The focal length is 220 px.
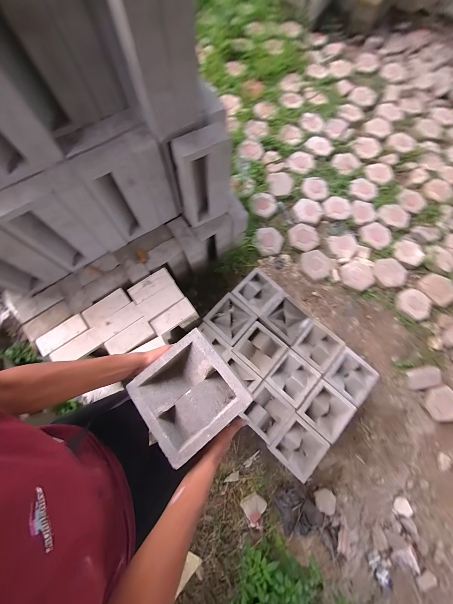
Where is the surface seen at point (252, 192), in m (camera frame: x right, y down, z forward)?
(0.188, -0.798, 1.643)

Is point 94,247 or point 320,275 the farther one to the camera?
point 320,275

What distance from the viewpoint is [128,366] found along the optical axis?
48.9cm

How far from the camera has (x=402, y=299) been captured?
144.2 centimetres

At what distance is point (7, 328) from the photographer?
131.1cm

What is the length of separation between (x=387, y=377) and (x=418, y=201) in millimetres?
1351

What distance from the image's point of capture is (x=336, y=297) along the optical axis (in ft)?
4.936

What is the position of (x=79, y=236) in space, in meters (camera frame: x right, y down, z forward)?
(-0.612, -0.271, 0.931)

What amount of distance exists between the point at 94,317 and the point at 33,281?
1.002 ft

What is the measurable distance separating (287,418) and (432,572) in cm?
123.7

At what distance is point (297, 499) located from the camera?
1161 millimetres

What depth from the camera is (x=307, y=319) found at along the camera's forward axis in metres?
1.149

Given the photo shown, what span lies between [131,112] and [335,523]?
2.092 m

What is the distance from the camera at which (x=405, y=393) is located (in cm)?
138.7

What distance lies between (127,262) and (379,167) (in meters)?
2.036

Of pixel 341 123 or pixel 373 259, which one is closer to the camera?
pixel 373 259

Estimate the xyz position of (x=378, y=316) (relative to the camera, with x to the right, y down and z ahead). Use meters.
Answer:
(0.978, 0.095, 1.445)

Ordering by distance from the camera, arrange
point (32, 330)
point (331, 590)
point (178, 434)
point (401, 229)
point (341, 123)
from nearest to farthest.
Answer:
point (178, 434) → point (32, 330) → point (331, 590) → point (401, 229) → point (341, 123)

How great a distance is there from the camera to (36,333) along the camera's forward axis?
3.209ft

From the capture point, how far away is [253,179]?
1561 mm

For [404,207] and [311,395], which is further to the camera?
[404,207]

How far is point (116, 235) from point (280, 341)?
92.1 centimetres

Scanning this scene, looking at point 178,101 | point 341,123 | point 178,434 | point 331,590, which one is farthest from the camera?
point 341,123
